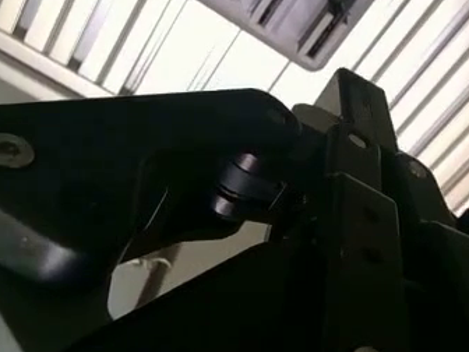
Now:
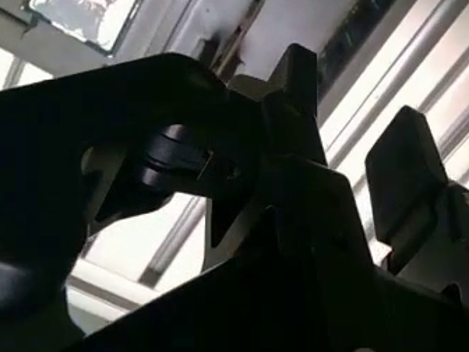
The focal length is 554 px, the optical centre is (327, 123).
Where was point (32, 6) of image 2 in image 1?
out of view
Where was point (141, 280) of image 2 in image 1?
hidden
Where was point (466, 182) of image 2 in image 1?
[449, 77]
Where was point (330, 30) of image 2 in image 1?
out of view
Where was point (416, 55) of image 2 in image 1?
out of view
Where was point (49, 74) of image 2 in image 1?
out of view
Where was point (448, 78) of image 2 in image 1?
out of view
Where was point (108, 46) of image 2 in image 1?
out of view
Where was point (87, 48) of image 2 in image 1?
out of view
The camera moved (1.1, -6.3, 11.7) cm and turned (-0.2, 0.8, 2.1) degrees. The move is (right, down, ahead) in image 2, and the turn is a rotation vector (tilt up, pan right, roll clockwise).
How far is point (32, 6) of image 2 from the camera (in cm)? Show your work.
In image 1: out of view, so can't triangulate
Depth by eye: about 19.9 cm
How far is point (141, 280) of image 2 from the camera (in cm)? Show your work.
In image 1: hidden, so can't triangulate
Depth by eye: about 29.4 cm
